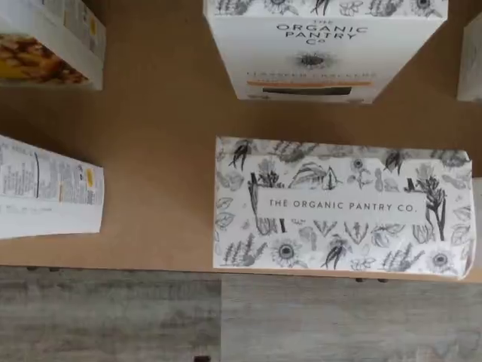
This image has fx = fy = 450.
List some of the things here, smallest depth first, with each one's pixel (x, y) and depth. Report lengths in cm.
white patterned box: [279, 204]; 21.3 cm
white food carton: [334, 50]; 27.2 cm
white food carton: [43, 192]; 29.3 cm
white food carton: [43, 42]; 30.1 cm

